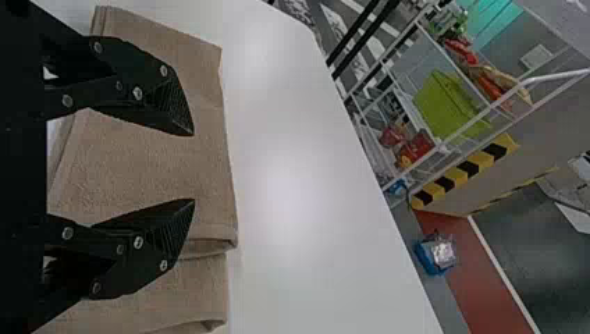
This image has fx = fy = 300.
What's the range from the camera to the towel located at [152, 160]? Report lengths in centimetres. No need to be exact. 34 centimetres
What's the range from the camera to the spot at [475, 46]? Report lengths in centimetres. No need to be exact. 212 centimetres
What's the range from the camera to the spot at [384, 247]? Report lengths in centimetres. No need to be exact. 49 centimetres
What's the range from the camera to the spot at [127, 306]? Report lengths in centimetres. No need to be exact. 24 centimetres
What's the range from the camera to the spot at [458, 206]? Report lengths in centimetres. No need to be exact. 248 centimetres
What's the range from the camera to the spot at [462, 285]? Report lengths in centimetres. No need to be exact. 213 centimetres
